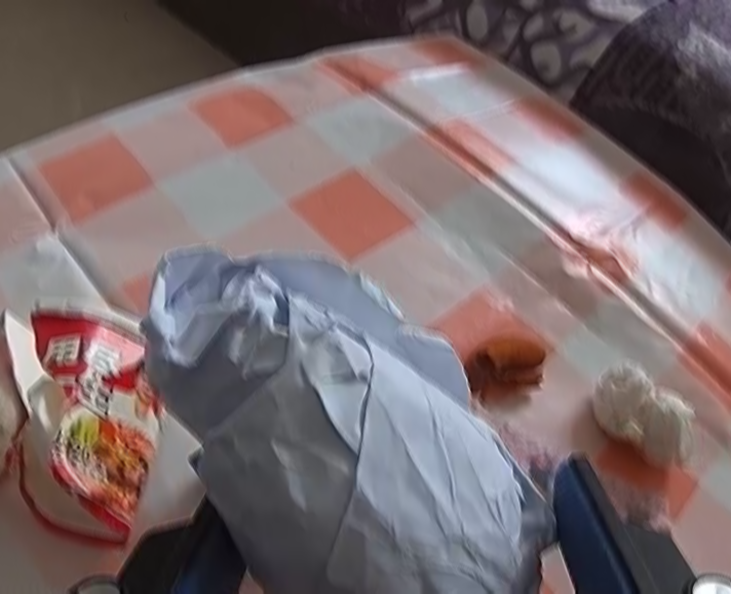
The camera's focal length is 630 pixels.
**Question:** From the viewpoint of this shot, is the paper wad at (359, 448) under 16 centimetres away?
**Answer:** yep

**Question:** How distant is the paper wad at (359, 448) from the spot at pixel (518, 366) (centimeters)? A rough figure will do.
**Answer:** 24 centimetres

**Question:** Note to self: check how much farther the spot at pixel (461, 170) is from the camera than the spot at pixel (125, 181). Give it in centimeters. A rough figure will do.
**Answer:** 6 centimetres

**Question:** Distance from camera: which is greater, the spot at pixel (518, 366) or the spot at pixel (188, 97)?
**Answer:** the spot at pixel (188, 97)

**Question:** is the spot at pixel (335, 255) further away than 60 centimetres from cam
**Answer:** nope

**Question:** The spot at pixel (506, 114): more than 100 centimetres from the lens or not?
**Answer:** nope

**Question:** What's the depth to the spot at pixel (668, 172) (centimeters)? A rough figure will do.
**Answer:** 50 centimetres

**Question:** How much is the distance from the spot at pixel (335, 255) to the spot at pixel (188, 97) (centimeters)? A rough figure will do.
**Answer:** 17 centimetres

